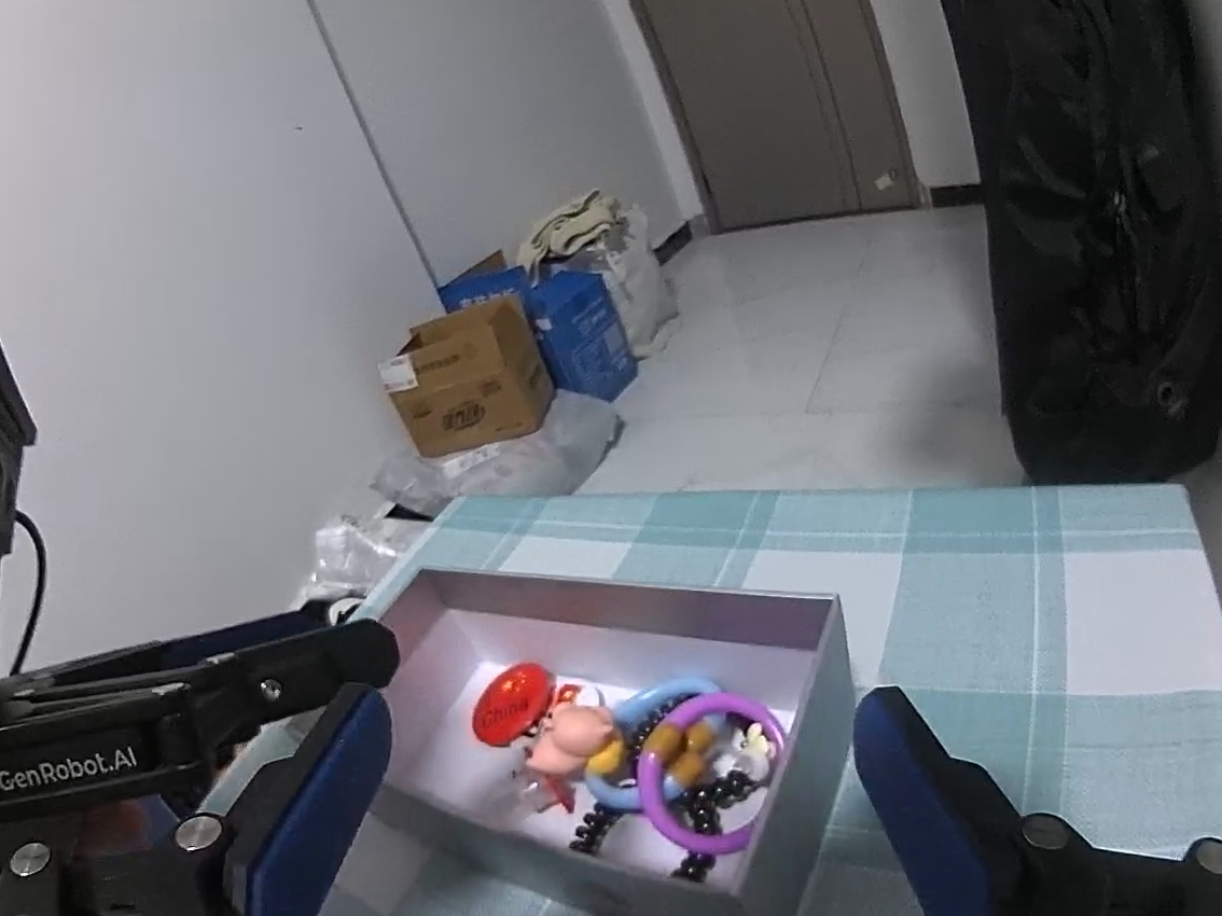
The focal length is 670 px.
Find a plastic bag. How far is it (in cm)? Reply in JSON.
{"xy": [552, 459], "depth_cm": 118.6}
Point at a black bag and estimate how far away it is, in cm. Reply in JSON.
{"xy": [1102, 207], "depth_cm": 27.1}
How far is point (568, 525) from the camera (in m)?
0.384
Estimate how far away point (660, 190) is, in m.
2.273
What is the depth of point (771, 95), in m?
2.008
